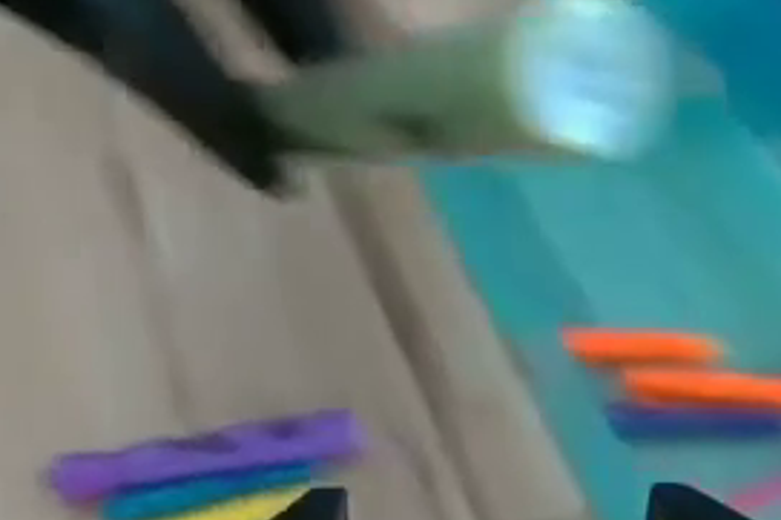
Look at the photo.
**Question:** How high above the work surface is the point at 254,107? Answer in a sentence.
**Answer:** It's 9.1 inches up.

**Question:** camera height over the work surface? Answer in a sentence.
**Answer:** The camera is at 13.3 inches.

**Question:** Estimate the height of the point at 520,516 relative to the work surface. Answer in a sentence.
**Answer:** Its height is 0.0 inches.

